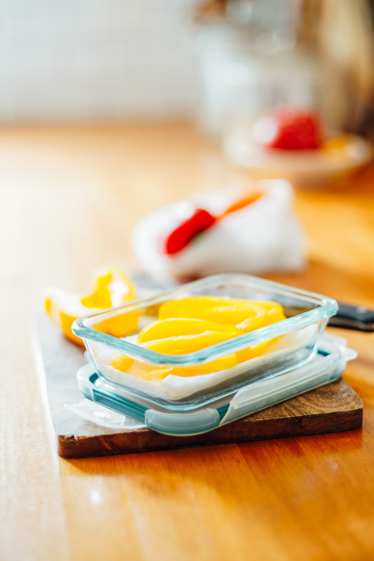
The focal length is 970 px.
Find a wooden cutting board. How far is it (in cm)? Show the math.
Position in the image: (145, 439)
Endpoints: (44, 396), (360, 426)
Span in pixels = √((360 - 44)² + (426 - 396)²) = 317 px
Actual span ≈ 22.3 cm
Depth = focal length × actual span / span in pixels = 970 × 22.3 / 317 = 68.2 cm
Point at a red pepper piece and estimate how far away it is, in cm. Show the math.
Position in the image: (289, 130)
Endpoints: (253, 129), (320, 131)
Span in pixels = √((320 - 253)² + (131 - 129)²) = 67 px
Actual span ≈ 10.4 cm
Depth = focal length × actual span / span in pixels = 970 × 10.4 / 67 = 150.6 cm
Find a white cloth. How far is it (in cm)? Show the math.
Position in the image: (226, 236)
Endpoints: (134, 250), (300, 226)
Span in pixels = √((300 - 134)² + (250 - 226)²) = 168 px
Actual span ≈ 18.1 cm
Depth = focal length × actual span / span in pixels = 970 × 18.1 / 168 = 104.5 cm
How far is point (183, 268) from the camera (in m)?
1.002
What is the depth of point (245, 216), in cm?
104.5
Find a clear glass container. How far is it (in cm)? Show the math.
Position in the image: (218, 382)
Endpoints: (95, 366), (334, 312)
Span in pixels = √((334 - 95)² + (366 - 312)²) = 245 px
Actual span ≈ 17.1 cm
Depth = focal length × actual span / span in pixels = 970 × 17.1 / 245 = 67.7 cm
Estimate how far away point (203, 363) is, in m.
0.633
